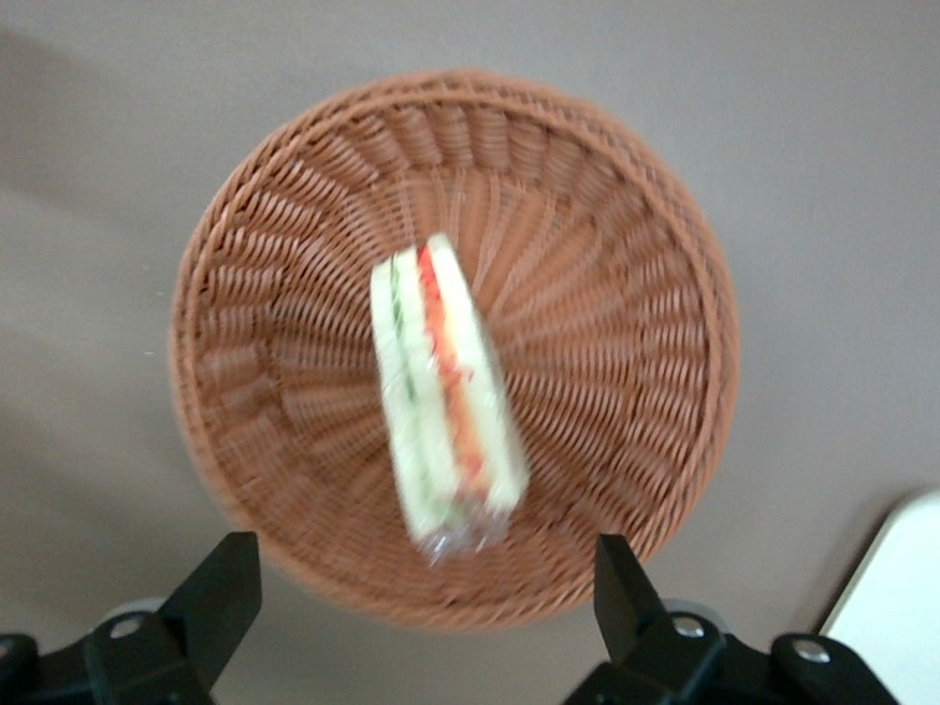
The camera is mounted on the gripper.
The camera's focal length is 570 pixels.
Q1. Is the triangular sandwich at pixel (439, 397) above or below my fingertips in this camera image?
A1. above

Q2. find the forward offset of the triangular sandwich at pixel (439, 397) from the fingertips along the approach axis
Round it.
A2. 9 centimeters

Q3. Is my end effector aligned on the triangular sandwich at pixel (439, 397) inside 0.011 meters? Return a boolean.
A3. false

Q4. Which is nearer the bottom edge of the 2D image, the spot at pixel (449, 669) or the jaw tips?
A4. the spot at pixel (449, 669)

